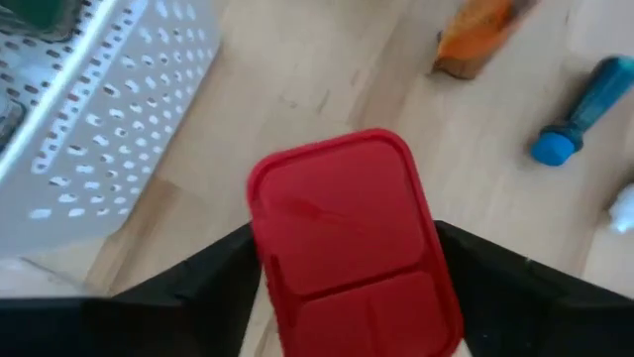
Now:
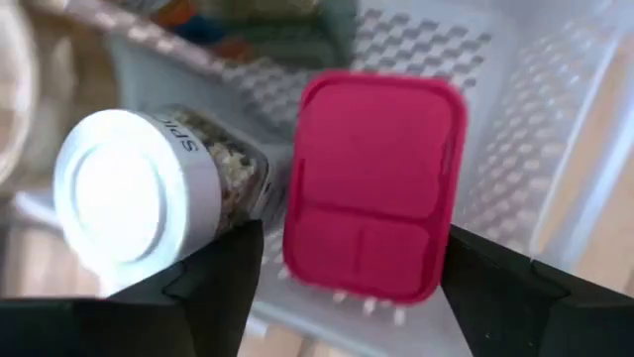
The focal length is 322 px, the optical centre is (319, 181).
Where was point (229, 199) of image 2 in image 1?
out of view
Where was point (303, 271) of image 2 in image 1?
out of view
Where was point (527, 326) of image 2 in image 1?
on the gripper
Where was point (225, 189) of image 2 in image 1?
out of view
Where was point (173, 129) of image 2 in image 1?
out of view
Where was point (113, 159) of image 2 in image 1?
out of view
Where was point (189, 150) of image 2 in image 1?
out of view
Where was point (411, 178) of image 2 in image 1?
moved
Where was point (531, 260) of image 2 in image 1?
on the gripper
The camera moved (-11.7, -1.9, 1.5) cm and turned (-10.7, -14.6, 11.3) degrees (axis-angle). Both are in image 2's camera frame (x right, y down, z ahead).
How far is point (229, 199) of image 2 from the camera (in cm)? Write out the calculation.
In image 1: out of view, so can't triangulate
Depth ≈ 8.8 cm
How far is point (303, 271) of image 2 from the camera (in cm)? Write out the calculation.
In image 1: out of view, so can't triangulate
Depth ≈ 9.5 cm
